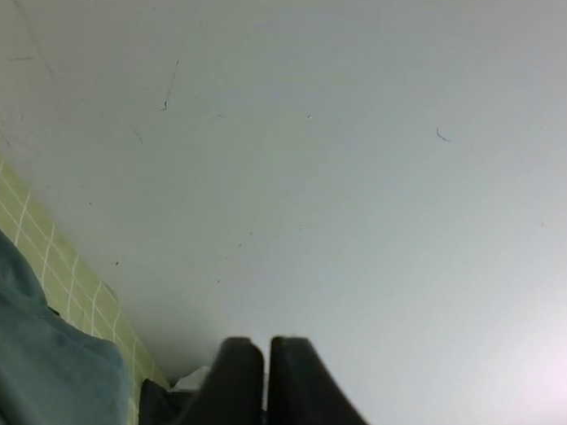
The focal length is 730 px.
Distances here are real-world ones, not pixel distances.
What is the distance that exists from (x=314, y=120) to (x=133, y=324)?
1.176 ft

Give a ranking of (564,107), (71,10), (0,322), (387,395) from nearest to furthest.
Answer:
(0,322)
(71,10)
(564,107)
(387,395)

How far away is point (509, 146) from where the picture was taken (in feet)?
2.839

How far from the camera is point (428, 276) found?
0.958 m

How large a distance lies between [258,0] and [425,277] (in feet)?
1.396

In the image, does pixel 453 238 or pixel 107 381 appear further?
pixel 453 238

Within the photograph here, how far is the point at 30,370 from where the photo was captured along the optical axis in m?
0.559

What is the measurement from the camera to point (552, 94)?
835 mm

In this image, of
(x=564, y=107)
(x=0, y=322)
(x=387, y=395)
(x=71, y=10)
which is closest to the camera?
(x=0, y=322)

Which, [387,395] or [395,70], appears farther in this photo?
[387,395]

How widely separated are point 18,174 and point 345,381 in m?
0.530

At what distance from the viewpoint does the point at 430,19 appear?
77.1cm

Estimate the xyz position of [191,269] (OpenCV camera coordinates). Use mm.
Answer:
(-114, 71, 910)

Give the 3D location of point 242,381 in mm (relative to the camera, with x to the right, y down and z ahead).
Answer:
(-5, 22, 97)

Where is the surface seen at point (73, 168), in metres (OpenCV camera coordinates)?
(-0.235, -0.050, 0.814)

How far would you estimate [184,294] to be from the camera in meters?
0.929

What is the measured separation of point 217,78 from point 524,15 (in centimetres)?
32.9

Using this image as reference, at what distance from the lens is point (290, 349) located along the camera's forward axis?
0.369ft

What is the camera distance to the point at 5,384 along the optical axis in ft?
1.593

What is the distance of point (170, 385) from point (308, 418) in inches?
37.41

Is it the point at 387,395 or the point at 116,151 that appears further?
the point at 387,395

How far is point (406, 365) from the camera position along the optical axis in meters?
1.042

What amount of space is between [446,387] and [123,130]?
600 mm
